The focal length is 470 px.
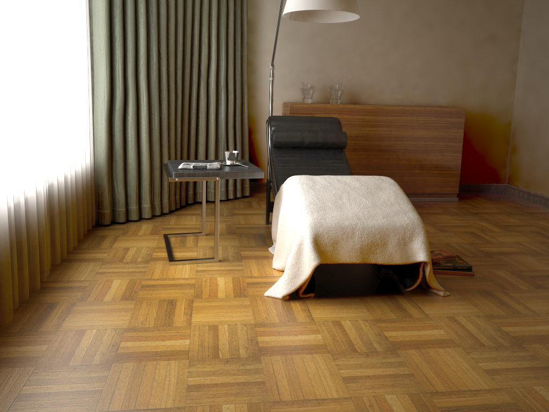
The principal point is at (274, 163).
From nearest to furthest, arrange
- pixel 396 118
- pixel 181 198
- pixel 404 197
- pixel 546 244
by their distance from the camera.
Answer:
pixel 404 197, pixel 546 244, pixel 181 198, pixel 396 118

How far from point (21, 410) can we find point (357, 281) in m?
1.60

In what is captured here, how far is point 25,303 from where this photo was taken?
2103mm

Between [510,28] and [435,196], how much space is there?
1.93 meters

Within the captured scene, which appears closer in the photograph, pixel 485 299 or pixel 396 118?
pixel 485 299

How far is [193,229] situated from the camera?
3.35 meters

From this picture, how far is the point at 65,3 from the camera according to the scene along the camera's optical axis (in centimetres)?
259

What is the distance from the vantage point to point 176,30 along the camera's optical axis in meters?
3.68

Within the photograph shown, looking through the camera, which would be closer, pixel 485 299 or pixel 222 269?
pixel 485 299

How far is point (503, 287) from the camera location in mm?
2459

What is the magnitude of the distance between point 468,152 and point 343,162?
212 centimetres

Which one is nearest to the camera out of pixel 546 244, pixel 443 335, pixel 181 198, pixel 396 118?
pixel 443 335

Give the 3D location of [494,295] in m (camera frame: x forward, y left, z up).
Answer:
(2.35, -1.09, -0.66)

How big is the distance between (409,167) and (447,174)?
0.39m

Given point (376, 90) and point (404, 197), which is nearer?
point (404, 197)

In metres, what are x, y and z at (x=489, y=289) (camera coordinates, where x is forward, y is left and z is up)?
(2.42, -1.10, -0.65)

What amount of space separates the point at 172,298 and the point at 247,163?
1.08 meters

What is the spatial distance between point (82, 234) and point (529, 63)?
439 centimetres

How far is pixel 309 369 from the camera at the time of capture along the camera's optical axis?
166 cm

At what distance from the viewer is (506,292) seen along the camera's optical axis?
239cm

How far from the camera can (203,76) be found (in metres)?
3.97

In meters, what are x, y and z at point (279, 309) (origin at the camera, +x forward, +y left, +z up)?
(2.12, -0.02, -0.66)

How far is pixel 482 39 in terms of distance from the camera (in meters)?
4.82
